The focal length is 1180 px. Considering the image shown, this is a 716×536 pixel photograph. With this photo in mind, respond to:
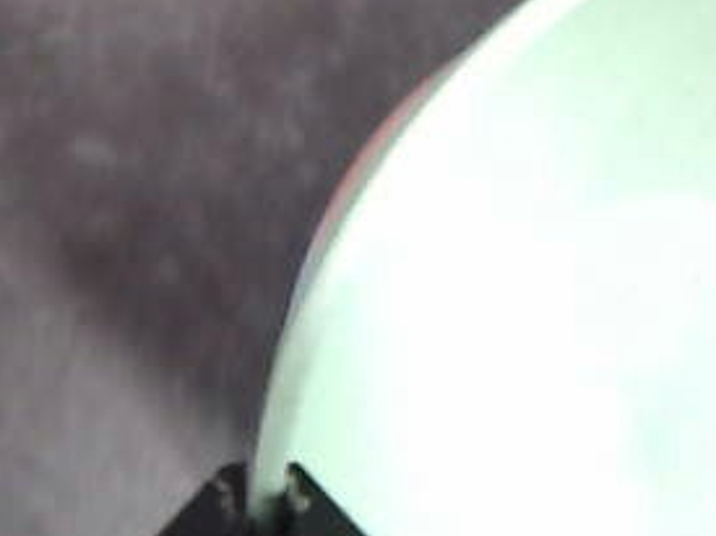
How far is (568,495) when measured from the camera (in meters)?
0.196

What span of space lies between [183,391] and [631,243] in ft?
0.426

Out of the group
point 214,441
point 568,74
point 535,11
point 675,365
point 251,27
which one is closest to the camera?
point 535,11

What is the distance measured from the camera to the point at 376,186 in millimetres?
116

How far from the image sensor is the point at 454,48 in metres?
0.316

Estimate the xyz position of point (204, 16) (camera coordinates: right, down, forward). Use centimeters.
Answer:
(-4.0, -6.5, 30.5)

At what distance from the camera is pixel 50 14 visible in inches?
11.72

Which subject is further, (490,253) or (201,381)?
(201,381)

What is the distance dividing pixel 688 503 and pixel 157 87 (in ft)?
0.549

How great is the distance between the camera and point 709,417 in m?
0.200

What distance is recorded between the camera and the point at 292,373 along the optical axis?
117mm

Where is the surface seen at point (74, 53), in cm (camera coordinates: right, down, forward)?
(-7.2, -5.5, 29.7)

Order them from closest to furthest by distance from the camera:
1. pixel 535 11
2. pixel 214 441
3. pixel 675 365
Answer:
pixel 535 11
pixel 675 365
pixel 214 441

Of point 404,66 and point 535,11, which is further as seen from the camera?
point 404,66

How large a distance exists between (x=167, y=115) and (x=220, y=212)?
0.028 meters

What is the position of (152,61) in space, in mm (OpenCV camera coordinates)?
(-53, -53, 300)

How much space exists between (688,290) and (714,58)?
0.041 meters

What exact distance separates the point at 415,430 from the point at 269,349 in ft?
0.386

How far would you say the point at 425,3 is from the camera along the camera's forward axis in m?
0.317

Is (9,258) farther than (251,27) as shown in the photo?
No

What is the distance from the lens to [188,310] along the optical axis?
0.288m

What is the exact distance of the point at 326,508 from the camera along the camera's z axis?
0.383 ft
